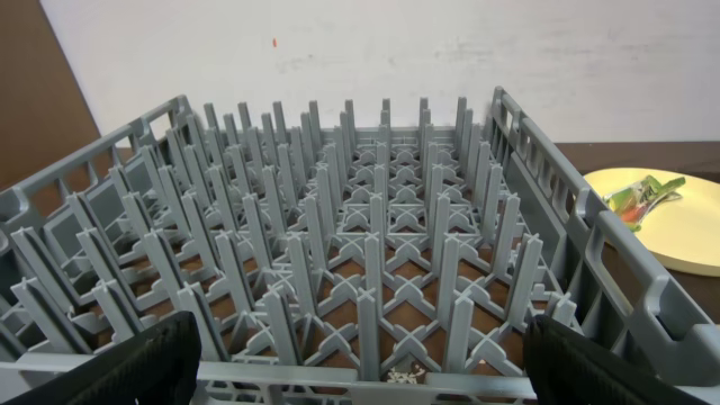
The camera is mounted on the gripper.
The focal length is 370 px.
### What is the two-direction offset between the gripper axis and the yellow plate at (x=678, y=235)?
32 cm to the right; 12 cm down

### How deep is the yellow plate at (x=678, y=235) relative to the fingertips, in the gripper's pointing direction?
24 cm

